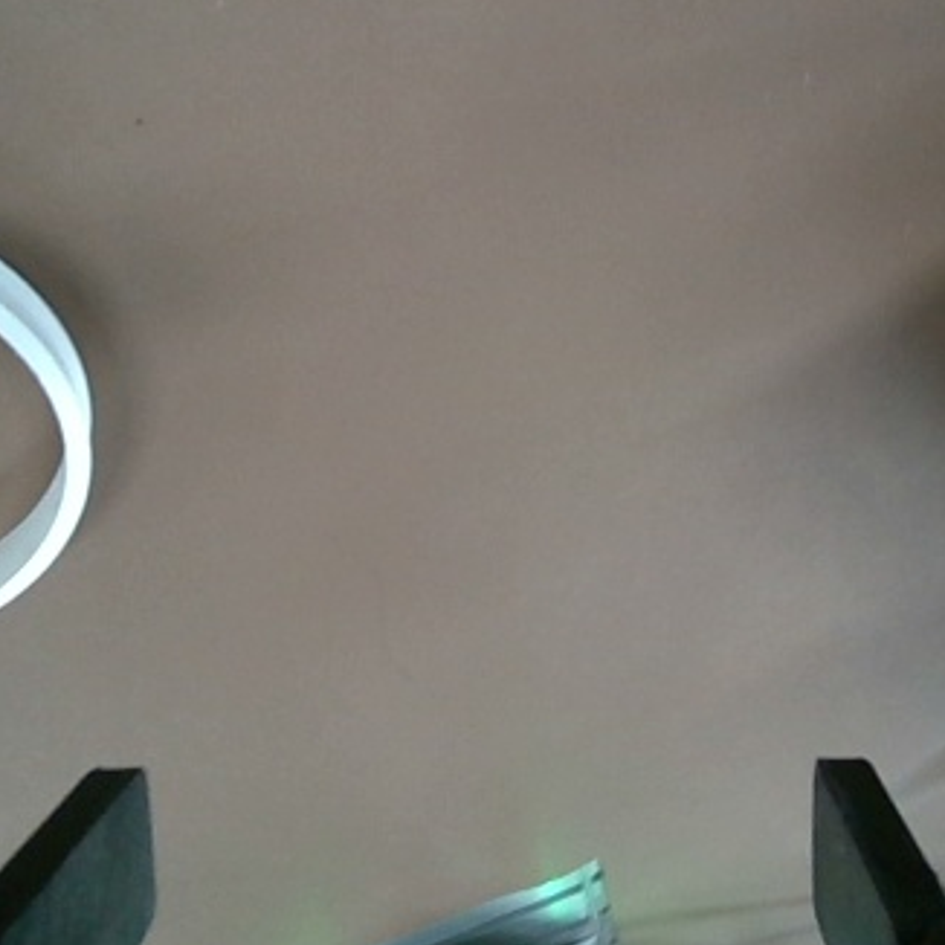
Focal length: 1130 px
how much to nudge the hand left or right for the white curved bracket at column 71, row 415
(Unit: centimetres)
left by 14.3
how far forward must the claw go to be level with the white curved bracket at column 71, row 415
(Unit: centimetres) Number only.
18.9
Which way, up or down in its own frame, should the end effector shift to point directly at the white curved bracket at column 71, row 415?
up
